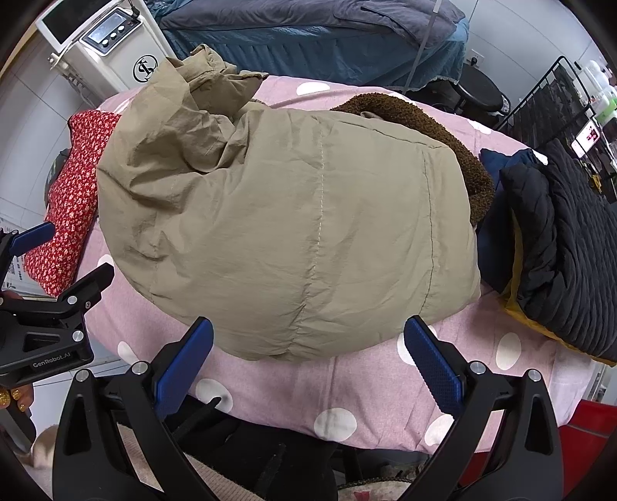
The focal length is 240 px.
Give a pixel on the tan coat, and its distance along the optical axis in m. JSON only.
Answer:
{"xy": [293, 216], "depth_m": 0.129}

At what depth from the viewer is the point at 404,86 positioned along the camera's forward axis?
0.658 m

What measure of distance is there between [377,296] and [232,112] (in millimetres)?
180

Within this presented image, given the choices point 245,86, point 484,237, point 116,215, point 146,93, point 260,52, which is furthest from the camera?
point 260,52

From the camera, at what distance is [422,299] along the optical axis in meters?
0.159

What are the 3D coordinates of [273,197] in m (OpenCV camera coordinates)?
(-0.019, -0.030, 0.127)

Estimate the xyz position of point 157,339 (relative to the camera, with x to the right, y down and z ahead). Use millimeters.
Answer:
(-254, 148, 320)

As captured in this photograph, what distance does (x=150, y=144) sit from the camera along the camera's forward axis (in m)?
0.108

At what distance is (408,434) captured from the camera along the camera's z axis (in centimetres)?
28.3

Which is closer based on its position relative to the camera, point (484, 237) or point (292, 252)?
point (292, 252)

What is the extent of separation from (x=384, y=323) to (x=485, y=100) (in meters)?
1.112

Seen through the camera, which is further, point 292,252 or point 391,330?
point 391,330

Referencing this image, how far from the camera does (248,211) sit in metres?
0.124

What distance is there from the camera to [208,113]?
0.119m

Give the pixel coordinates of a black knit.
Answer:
(571, 251)

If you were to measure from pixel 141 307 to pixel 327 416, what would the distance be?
36.2cm

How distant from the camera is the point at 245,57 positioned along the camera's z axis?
0.837 metres

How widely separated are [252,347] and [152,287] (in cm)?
7.9

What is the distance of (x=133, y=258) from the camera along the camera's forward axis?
0.132 metres
